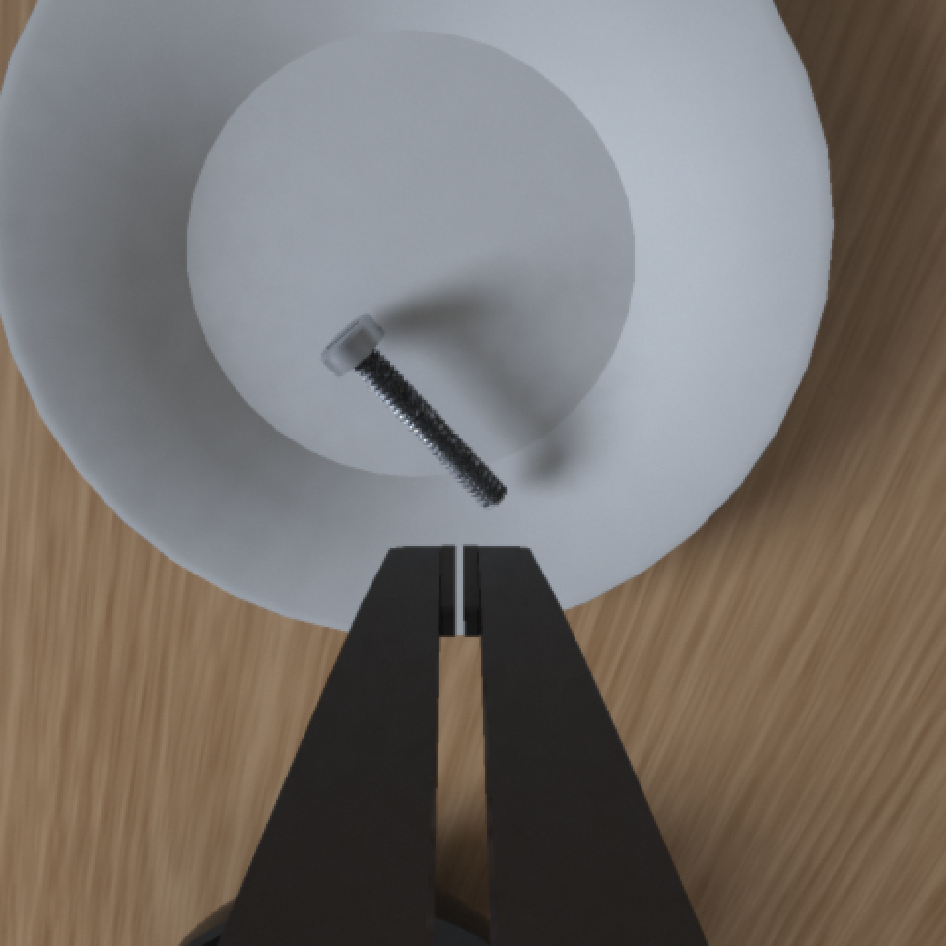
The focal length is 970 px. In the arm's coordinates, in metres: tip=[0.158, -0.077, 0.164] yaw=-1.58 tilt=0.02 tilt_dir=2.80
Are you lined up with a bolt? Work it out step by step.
Bolt: at (410, 406)
Spot straight below the gripper: (461, 326)
Error right in the picture ≈ -0.011 m
Error up in the picture ≈ -0.015 m
Picture right, in the arm's axes = (cos(yaw), sin(yaw)) = (cos(-1.58), sin(-1.58)) = (-0.009, -1.000)
Picture up, in the arm's axes = (-sin(yaw), cos(yaw)) = (1.000, -0.009)
Move = error right × picture right + error up × picture up = -0.011 × (-0.009, -1.000) + (-0.015) × (1.000, -0.009) = (-0.015, 0.011) m
Target = tip + move = (0.158, -0.077) + (-0.015, 0.011) = (0.143, -0.066) m
Distance to move = √((-0.015)² + 0.011²) = 0.019 m
Lined up (within 0.02 m)? 0.019 < 0.02, so yes
